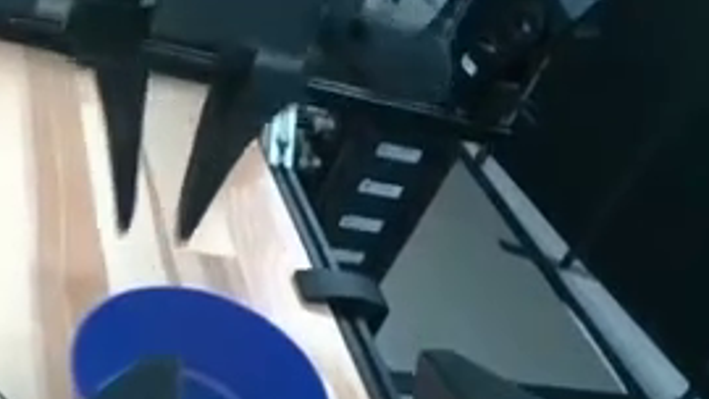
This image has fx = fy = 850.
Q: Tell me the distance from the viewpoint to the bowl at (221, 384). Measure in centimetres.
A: That's 42.3 centimeters.
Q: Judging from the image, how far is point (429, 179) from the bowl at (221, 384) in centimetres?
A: About 46.7 centimeters apart.
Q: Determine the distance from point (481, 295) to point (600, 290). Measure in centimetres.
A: Best guess: 47.4 centimeters.
